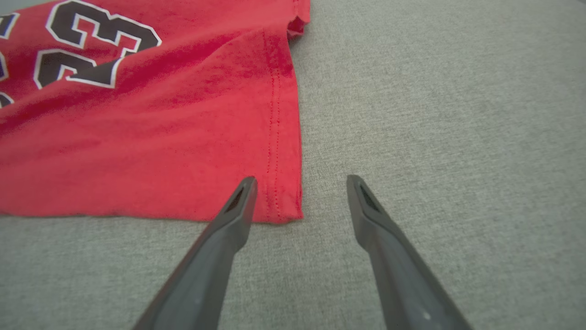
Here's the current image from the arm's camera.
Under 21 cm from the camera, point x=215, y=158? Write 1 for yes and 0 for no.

1

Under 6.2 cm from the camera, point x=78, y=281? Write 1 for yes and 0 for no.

0

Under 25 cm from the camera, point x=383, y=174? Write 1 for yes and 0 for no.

1

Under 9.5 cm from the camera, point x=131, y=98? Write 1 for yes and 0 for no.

0

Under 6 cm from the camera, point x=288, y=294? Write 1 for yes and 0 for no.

0

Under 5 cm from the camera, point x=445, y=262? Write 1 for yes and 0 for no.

0

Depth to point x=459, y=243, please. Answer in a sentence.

Measured from the camera, point x=459, y=243 is 10.0 cm away.

